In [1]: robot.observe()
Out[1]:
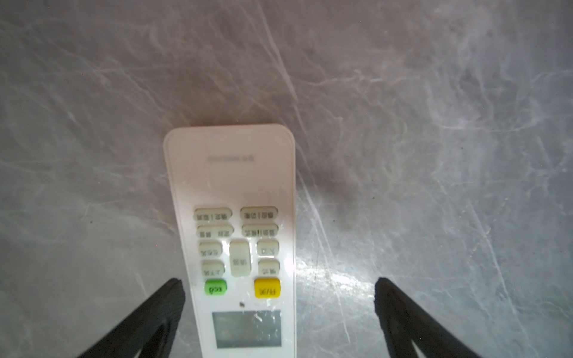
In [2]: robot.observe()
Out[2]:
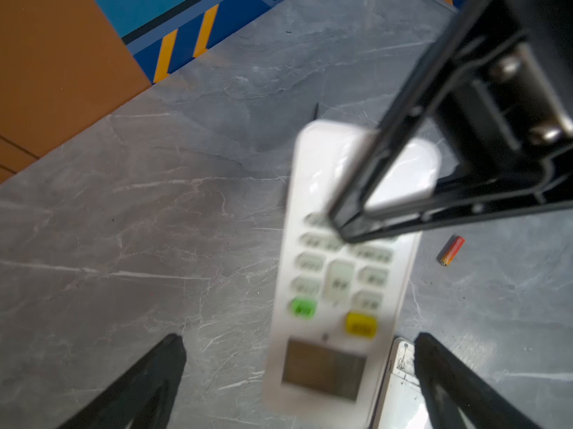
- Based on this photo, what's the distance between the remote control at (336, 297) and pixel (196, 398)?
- 10.4 inches
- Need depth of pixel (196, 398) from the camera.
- 10.9 inches
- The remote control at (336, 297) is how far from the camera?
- 4.0 inches
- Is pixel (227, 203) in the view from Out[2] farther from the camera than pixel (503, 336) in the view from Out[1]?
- yes
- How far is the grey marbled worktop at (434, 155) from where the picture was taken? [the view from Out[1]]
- 4.0 inches
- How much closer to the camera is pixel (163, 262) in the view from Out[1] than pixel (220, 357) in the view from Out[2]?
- 6.7 inches
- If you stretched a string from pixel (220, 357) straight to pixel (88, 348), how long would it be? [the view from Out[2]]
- 6.3 inches
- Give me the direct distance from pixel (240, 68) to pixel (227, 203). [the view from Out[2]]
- 9.6 inches
